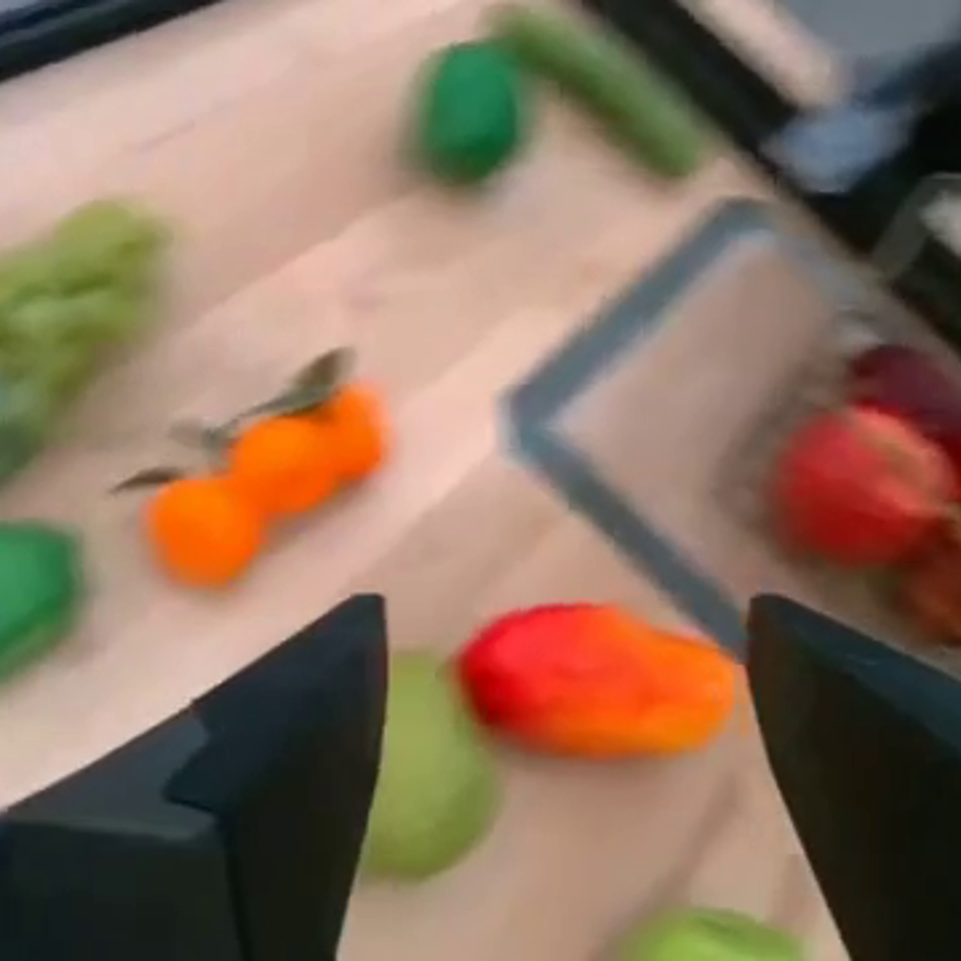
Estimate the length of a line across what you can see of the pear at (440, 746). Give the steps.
Physical size ≈ 7.2 cm
Endpoints: (420, 880), (453, 669)
Size in pixels = √((453 − 420)² + (880 − 669)²) = 214 px
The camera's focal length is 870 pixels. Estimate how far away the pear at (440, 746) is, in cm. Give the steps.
Depth = focal length × physical size / size in pixels = 870 × 7.2 / 214 = 29.3 cm
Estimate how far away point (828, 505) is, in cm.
42.5
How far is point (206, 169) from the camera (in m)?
0.441
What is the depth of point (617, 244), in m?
0.524
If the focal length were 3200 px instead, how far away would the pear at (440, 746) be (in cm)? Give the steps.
Depth = focal length × physical size / size in pixels = 3200 × 7.2 / 214 = 107.7 cm
